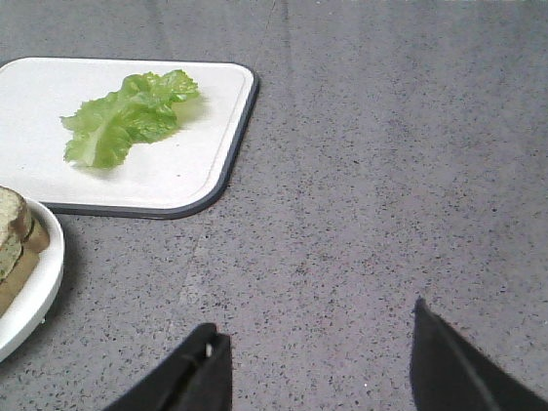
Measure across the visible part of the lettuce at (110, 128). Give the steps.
Real span ~ 14.4 cm
Endpoints: (64, 155), (193, 80)
Span in the image = sqrt((193 - 64)**2 + (155 - 80)**2) = 149 px
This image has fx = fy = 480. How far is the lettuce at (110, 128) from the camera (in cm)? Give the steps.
Depth = focal length * real span / span in the image = 480 * 14.4 / 149 = 46.4 cm
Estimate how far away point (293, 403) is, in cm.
28.9
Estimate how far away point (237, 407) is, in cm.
28.8
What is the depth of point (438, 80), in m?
0.531
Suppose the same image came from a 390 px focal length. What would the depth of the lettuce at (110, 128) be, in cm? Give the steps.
Depth = focal length * real span / span in the image = 390 * 14.4 / 149 = 37.7 cm
